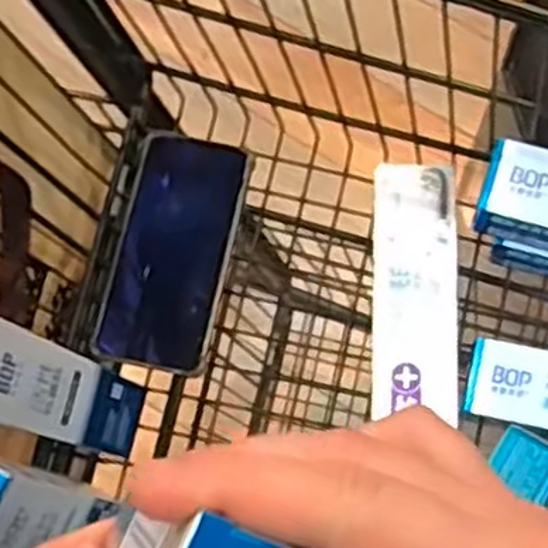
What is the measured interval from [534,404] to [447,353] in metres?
0.063

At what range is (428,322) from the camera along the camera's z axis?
589 millimetres

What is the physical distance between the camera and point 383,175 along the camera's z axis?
62.0 centimetres

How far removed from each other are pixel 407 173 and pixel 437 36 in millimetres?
402

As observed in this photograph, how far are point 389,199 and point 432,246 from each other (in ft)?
0.141

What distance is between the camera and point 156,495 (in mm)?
181

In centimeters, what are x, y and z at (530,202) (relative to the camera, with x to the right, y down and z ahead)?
(15.6, -4.4, 55.8)

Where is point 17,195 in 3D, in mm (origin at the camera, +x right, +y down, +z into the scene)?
(-150, -45, 574)

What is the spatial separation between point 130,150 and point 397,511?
0.532m

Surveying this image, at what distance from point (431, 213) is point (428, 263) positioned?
3.3cm

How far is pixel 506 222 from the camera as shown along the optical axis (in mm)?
567

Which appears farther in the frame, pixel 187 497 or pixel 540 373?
pixel 540 373

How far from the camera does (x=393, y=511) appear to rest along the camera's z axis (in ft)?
0.561

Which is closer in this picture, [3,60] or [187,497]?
[187,497]

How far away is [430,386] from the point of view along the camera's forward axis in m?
0.576

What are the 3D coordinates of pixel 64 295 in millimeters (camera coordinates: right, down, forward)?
(-145, 16, 667)

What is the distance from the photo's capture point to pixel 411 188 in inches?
24.12

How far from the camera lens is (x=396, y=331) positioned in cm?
59.0

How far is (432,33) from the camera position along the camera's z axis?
0.967 m
